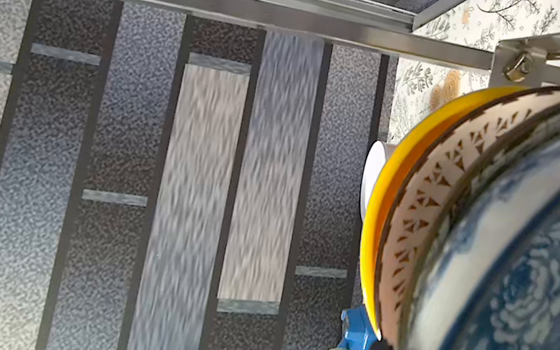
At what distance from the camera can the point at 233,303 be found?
0.701 meters

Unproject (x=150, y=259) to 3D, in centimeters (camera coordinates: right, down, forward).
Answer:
(-15.1, 9.2, 68.9)

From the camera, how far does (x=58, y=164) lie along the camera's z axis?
0.672 meters

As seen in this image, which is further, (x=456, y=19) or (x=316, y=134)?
(x=316, y=134)

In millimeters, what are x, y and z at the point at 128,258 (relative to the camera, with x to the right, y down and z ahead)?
(-175, 88, 687)

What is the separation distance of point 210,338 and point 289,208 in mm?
178

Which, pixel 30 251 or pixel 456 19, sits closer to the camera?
pixel 456 19

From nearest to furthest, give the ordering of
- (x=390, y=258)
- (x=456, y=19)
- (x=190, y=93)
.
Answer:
(x=390, y=258) < (x=456, y=19) < (x=190, y=93)

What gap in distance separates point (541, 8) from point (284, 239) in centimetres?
47.9

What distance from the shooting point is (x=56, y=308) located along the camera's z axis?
68.5 cm

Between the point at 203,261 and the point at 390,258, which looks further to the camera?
the point at 203,261

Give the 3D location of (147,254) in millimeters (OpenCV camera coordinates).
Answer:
(-153, 86, 688)

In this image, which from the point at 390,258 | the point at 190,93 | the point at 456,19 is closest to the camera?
the point at 390,258

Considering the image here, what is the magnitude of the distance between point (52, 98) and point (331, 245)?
0.389m

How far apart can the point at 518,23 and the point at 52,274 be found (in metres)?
0.598

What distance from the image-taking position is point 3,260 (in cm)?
67.5

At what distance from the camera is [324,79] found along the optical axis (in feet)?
2.254

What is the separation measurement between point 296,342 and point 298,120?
11.07 inches

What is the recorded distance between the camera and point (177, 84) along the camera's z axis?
673 millimetres

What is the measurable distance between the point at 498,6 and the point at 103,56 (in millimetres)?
498

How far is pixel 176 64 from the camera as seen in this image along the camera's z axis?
672mm

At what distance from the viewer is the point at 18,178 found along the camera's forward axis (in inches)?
26.35

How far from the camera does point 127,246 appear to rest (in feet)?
2.248
